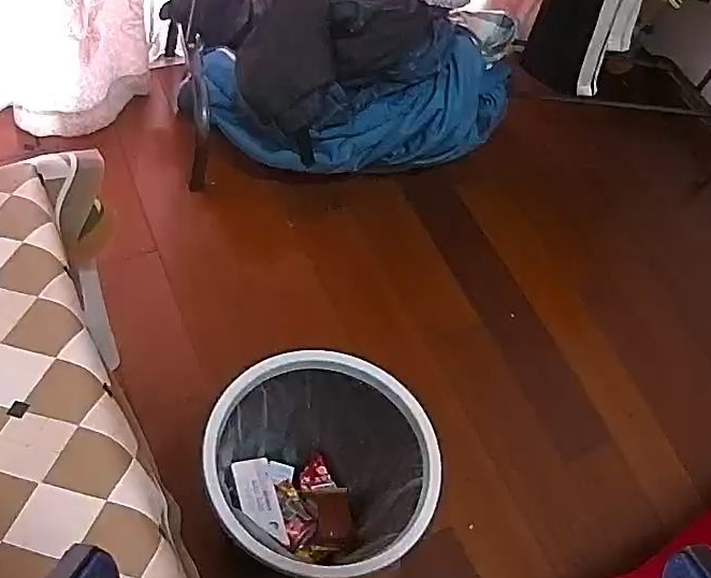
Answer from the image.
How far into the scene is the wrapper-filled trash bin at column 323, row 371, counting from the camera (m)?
Close to 0.706 m.

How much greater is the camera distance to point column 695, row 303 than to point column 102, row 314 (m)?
Approximately 0.480 m.

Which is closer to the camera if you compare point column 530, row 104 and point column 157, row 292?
It's point column 157, row 292.

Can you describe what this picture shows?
A round bin with some trash in it stands on a reddish-brown floor, with a diamond-patterned surface on the left and a heap of blue and dark fabric behind.

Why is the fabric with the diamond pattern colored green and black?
The diamond-patterned fabric is actually tan and off-white, not green and black.

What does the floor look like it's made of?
The floor looks like it is made of wooden planks.

